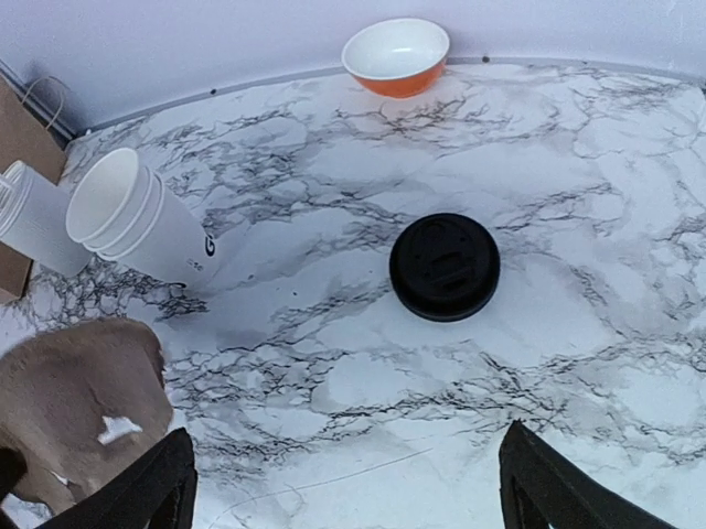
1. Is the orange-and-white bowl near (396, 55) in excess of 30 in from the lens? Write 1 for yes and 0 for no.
0
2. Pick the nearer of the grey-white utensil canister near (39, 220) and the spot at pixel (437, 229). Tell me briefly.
The spot at pixel (437, 229), by the look of it.
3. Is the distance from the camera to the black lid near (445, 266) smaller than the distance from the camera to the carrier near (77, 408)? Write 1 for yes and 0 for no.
0
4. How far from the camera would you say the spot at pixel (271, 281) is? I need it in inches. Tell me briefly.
Looks like 13.8 in.
